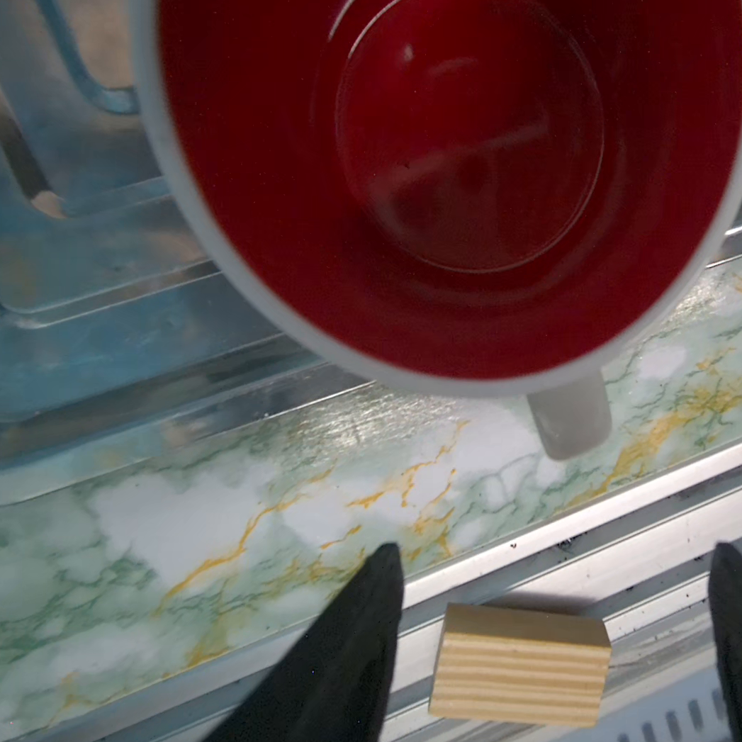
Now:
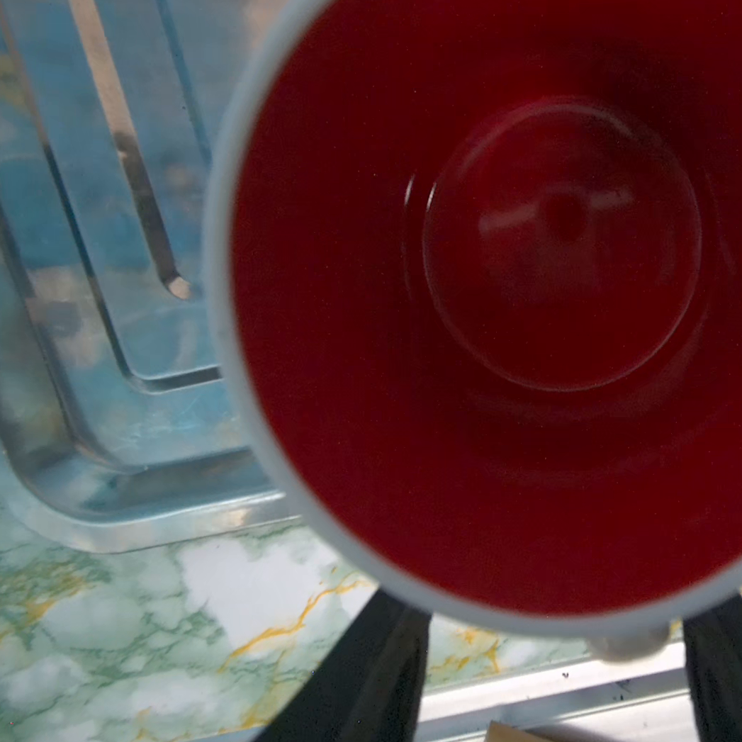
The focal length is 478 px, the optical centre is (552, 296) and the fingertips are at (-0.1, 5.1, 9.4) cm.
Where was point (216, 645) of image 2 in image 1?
[148, 588]
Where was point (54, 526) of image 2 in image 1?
out of view
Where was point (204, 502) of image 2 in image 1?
[117, 432]
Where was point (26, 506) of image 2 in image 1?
out of view
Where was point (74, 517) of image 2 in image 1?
out of view
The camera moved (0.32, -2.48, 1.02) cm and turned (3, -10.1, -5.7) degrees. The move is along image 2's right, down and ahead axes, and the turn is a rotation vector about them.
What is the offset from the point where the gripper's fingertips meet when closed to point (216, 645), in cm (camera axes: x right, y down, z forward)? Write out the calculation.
Match in image 1: (148, 588)
Lens distortion: small
Corrected for the turn = (148, 588) rotated by (-3, 10.1, 5.7) degrees = (242, 550)
Disparity in y = 550 - 645 = -95 px
Pixels from centre = 550 - 296 = 254 px
Depth = (focal length * move down - pixels from centre * move ahead) / disparity = (478 * (-2.48) - 254 * 1.02) / (-95) = (-1185.44 - 259.08) / (-95) = -1444.52 / (-95) = 15.2 cm
Right of the camera ~ -10.8 cm
Down from the camera ~ 10.4 cm
From the fingertips = (right, down, depth) - fingertips = (-10.8, 10.4, 15.2) - (-0.1, 5.1, 9.4) = (-10.7, 5.3, 5.8) cm
Would closing now pinch that exact spot? no
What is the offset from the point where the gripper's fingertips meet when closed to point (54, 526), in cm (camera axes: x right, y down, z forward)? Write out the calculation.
Match in image 1: out of view, so can't triangulate
Estimated depth ~ 14.1 cm
Right of the camera ~ -14.8 cm
Down from the camera ~ 6.4 cm
From the fingertips = (right, down, depth) - fingertips = (-14.8, 6.4, 14.1) - (-0.1, 5.1, 9.4) = (-14.7, 1.3, 4.7) cm
Would closing now pinch that exact spot? no
